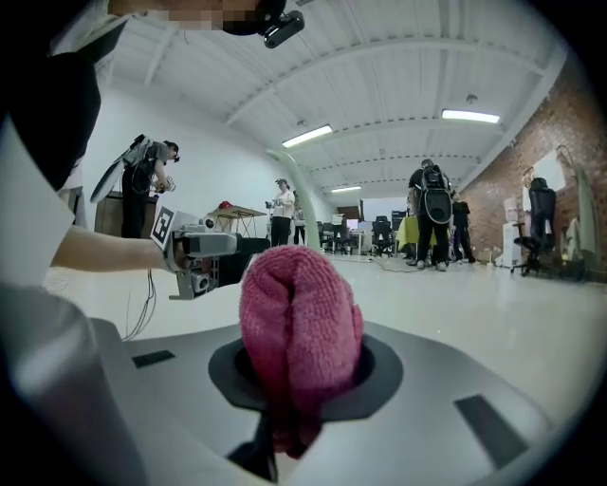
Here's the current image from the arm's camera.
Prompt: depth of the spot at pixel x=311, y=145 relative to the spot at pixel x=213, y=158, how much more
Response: 0.92 m

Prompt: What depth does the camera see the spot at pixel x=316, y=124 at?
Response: 2.67 m

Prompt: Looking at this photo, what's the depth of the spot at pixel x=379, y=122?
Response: 2.35 m

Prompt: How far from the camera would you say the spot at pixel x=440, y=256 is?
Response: 1.67 m

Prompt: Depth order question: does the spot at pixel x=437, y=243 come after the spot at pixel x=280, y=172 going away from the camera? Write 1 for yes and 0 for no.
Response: 0

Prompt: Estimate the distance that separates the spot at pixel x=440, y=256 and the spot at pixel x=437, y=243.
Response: 0.23 m

